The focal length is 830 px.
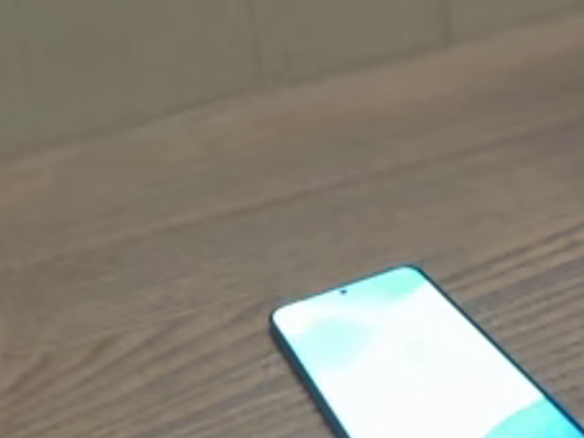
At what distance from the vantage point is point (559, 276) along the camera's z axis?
1.317 feet

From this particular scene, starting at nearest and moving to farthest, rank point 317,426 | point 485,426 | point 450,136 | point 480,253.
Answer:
point 485,426 → point 317,426 → point 480,253 → point 450,136

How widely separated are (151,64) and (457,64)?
0.22m

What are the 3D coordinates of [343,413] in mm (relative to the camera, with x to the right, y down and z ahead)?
(18, 75, 328)

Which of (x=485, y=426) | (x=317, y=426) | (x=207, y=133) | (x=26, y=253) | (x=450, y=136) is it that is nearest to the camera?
(x=485, y=426)

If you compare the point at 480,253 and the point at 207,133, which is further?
the point at 207,133

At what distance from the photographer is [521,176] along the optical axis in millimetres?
481

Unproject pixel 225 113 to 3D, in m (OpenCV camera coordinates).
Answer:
(-0.050, -0.078, 0.611)

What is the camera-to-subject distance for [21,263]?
465 millimetres

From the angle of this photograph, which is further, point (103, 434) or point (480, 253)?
point (480, 253)

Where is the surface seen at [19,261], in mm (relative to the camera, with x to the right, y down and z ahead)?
(-160, 25, 468)

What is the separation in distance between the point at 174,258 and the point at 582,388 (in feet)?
0.69

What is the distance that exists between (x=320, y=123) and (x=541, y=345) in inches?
9.96

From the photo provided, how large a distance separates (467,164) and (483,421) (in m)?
0.21

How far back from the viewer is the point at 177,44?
1.978 ft

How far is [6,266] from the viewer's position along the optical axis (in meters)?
0.46

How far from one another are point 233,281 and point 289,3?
0.882 ft

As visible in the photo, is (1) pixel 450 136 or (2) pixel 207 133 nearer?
(1) pixel 450 136

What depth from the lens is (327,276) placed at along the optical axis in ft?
1.39

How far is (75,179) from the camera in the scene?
1.796ft

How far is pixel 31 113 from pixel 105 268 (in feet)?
0.65

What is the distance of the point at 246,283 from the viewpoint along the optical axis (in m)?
0.42

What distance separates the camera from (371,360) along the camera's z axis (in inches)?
13.84
